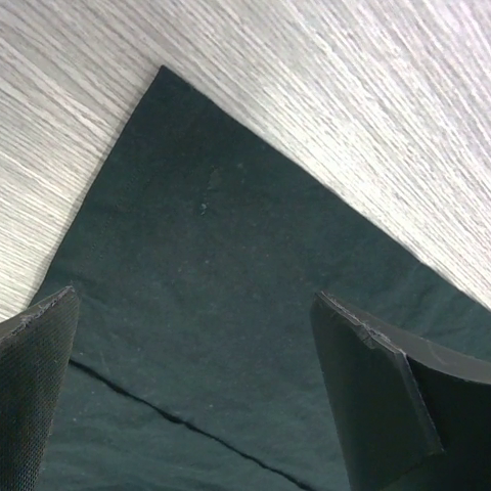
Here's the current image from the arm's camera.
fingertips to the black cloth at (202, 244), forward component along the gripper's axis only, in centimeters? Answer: That'd be 5.6 cm.
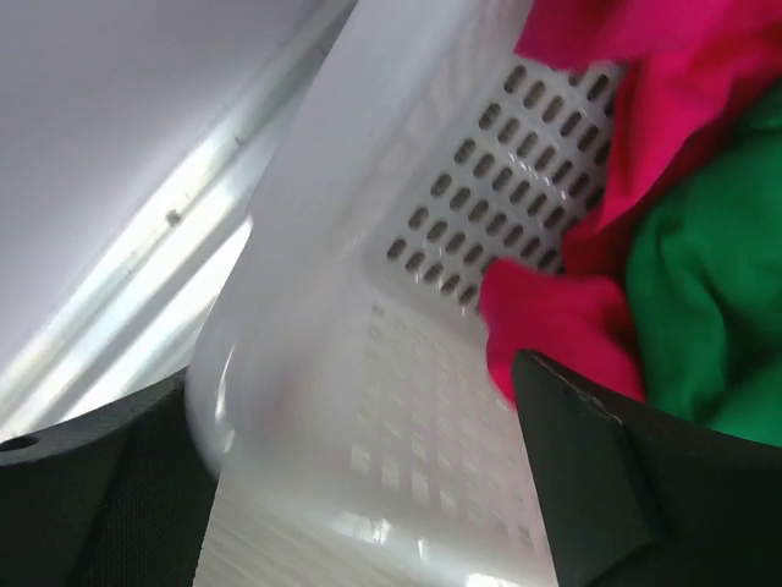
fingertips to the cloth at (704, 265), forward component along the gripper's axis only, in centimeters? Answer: That'd be 3.6 cm.
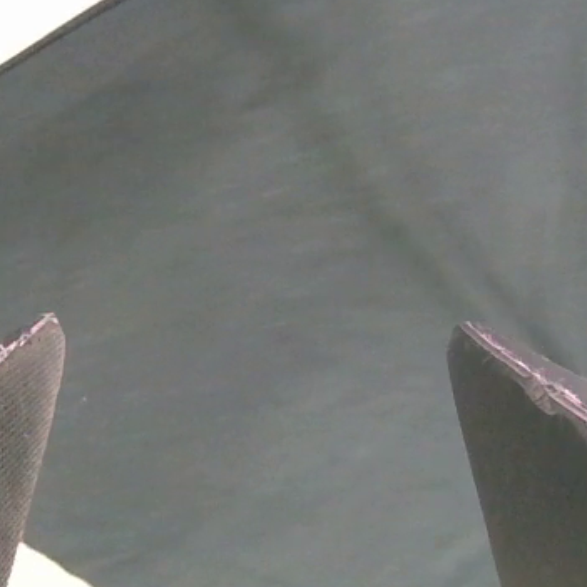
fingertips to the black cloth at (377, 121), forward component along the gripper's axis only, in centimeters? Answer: That'd be 14.7 cm.
